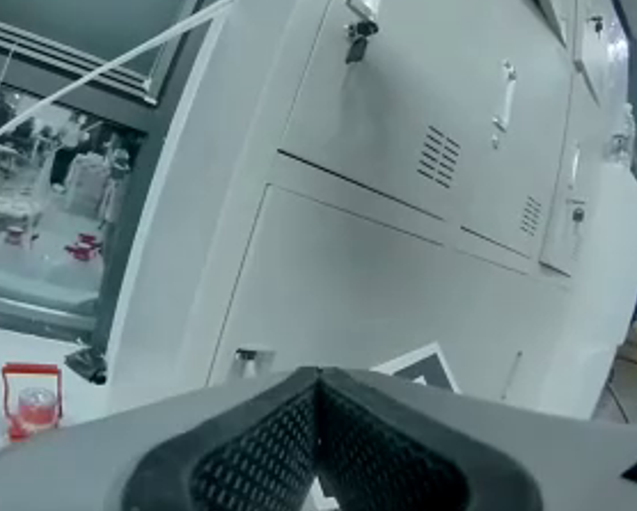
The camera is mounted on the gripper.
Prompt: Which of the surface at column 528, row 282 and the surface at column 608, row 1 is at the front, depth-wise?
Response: surface at column 528, row 282

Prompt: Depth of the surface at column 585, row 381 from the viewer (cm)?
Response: 87.3

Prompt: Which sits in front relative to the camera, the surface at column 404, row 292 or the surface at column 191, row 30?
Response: surface at column 404, row 292

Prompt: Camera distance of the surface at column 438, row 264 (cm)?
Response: 44.3

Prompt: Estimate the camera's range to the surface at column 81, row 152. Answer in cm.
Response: 81.0

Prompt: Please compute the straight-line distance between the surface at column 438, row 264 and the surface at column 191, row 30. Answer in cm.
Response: 86.7

